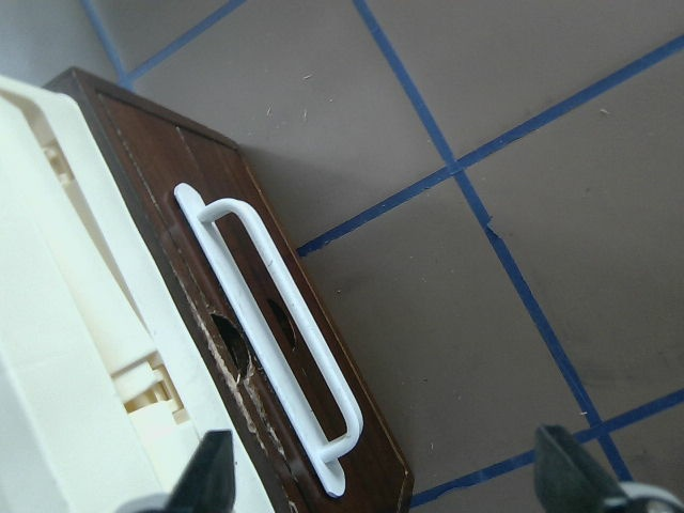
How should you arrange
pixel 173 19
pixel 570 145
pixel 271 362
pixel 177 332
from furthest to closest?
1. pixel 173 19
2. pixel 570 145
3. pixel 271 362
4. pixel 177 332

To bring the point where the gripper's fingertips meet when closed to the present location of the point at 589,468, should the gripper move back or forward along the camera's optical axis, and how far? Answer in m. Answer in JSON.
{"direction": "back", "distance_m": 0.042}

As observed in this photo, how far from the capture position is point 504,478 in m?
0.415

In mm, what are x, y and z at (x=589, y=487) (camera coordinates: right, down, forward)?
(57, 53, 114)

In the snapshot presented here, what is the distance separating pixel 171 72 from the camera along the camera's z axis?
1.590 ft

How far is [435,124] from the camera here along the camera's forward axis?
1.391 feet

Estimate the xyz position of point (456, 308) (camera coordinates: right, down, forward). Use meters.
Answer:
(0.096, 0.042, 0.422)

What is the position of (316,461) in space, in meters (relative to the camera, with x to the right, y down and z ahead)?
(-0.015, 0.113, 0.276)

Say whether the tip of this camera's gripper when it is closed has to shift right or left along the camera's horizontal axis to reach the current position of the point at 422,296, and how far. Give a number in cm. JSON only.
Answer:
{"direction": "right", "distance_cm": 5.6}

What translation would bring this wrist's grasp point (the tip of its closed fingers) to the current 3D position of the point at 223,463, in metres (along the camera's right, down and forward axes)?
(-0.045, -0.002, -0.026)

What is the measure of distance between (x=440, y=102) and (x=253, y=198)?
7.08 inches

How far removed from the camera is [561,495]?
128mm

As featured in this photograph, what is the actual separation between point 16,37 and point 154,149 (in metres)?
0.369

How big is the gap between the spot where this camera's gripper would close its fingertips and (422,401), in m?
0.284

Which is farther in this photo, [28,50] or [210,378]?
[28,50]

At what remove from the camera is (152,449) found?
7.71 inches

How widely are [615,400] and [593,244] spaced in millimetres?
125

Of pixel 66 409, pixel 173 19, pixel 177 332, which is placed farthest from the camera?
pixel 173 19

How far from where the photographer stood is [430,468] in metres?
0.431

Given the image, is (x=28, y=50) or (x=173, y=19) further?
(x=28, y=50)

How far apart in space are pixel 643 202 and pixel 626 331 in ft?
0.336

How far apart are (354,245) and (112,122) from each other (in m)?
0.228

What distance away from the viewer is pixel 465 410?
0.422 m

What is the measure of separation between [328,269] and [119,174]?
22.6 centimetres

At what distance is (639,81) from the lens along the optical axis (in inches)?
15.17

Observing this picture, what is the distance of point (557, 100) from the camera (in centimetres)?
40.0
